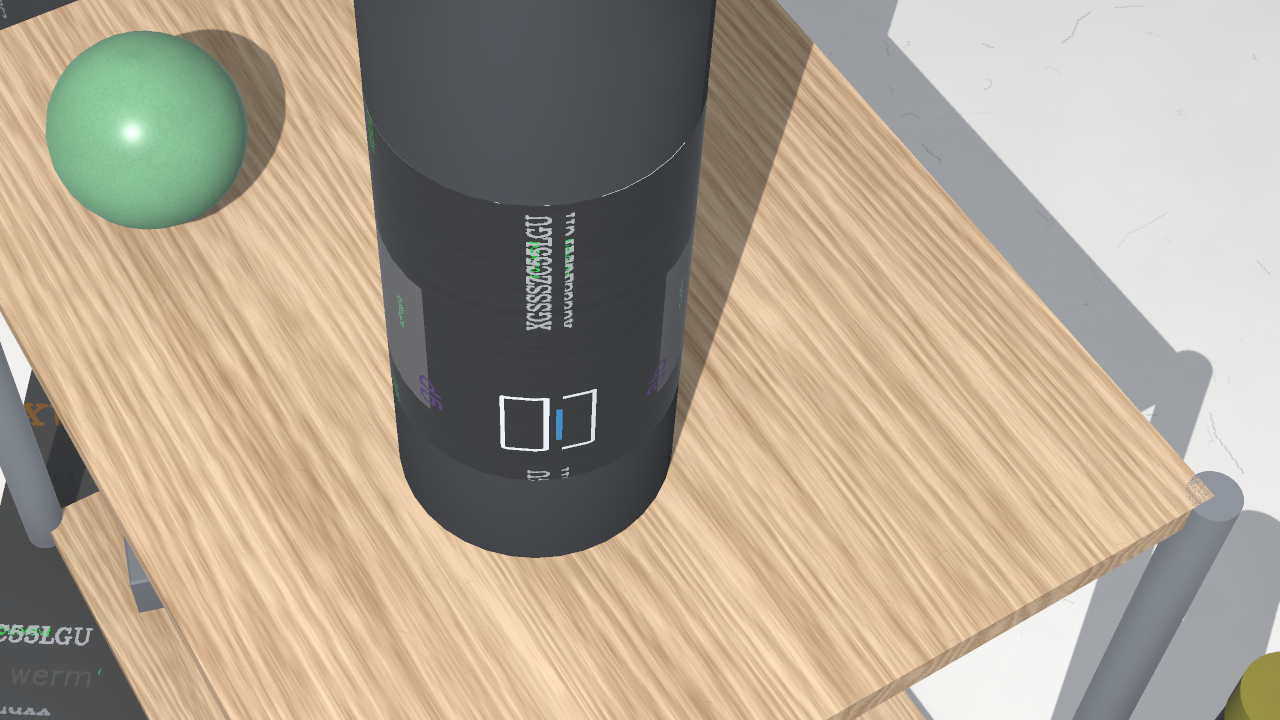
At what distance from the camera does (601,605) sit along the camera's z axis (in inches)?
21.95

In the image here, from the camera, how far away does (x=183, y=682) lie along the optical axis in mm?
832

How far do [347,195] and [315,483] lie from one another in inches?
3.97

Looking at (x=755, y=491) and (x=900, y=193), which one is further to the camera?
(x=900, y=193)

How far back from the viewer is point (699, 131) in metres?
0.461

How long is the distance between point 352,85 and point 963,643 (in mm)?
258

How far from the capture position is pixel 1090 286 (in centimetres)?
97.6

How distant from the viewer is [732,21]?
67.9 centimetres

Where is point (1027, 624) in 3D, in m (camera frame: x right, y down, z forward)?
(0.161, 0.110, 0.874)

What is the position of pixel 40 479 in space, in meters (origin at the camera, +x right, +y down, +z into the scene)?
(-0.238, 0.047, 0.839)

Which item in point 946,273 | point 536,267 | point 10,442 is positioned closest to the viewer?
point 536,267

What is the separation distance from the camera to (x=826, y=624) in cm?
55.7

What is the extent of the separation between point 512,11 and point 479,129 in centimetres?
3.0

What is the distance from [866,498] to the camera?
1.901 ft

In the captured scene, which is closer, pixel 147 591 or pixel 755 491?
pixel 755 491

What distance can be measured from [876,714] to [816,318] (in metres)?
0.273

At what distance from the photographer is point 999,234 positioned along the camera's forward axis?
39.03 inches
